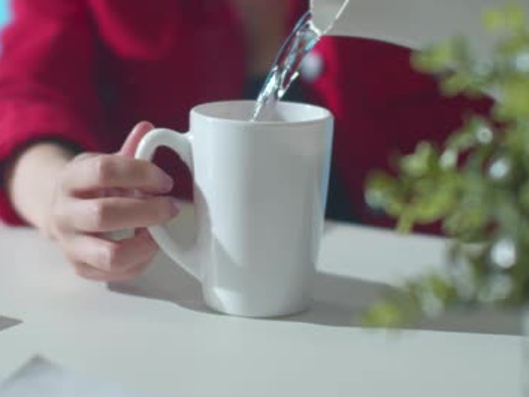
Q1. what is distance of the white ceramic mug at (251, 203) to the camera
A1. 83.1 cm

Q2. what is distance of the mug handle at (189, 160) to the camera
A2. 85.9 cm

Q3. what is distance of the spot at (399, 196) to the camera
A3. 59.9 cm

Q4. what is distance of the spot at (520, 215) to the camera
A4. 57.1 cm

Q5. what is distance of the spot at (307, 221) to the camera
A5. 84.9 cm

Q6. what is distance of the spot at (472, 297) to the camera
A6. 57.3 cm

